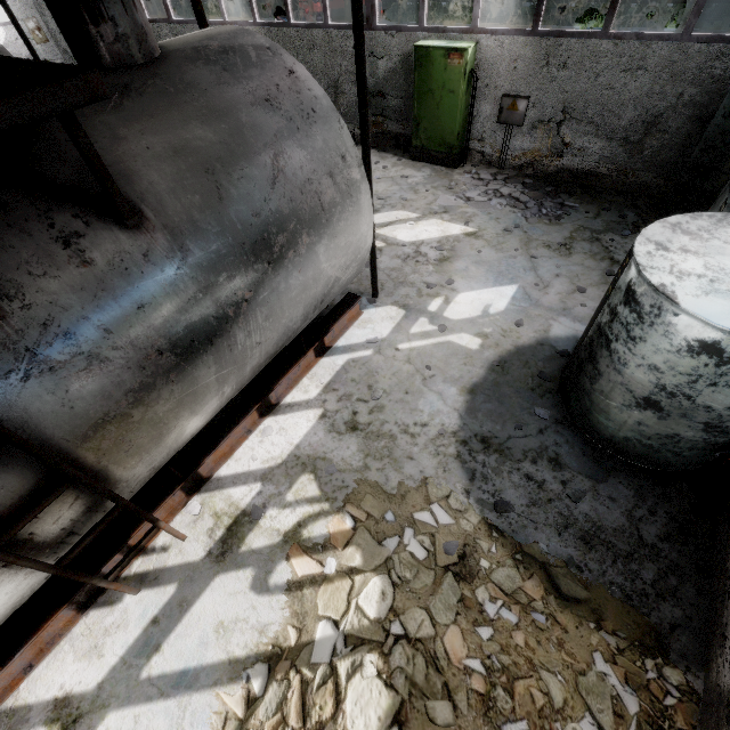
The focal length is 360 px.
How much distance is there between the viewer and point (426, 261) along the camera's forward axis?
7.25 metres

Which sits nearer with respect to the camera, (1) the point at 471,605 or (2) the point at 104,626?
(1) the point at 471,605

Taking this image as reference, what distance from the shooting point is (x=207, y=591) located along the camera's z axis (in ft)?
12.8

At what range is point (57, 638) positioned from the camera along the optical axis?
12.1 feet

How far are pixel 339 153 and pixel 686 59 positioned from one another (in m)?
7.29

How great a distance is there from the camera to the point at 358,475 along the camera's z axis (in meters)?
4.58

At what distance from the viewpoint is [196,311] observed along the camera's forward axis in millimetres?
3162

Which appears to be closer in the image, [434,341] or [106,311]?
[106,311]

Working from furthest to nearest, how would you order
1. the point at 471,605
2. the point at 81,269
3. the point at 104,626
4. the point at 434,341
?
the point at 434,341 → the point at 104,626 → the point at 471,605 → the point at 81,269

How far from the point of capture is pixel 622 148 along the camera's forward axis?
793 cm

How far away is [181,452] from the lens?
4.96 m

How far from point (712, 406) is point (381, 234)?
20.7ft

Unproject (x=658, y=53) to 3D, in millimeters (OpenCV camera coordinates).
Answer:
(5410, -5746, 6723)

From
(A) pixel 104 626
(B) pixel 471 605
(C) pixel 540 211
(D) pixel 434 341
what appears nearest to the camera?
(B) pixel 471 605

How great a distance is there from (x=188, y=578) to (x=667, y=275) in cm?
567

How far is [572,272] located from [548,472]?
4.14 meters

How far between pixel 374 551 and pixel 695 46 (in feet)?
32.3

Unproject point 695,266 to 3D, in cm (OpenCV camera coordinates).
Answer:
(305, -91, 338)

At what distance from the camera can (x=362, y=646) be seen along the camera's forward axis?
3.09 meters

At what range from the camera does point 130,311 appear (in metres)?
2.78

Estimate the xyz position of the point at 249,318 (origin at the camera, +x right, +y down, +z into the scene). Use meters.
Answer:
(-1.16, -0.46, 3.65)

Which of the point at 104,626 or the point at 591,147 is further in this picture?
the point at 591,147

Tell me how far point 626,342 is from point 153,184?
4559mm
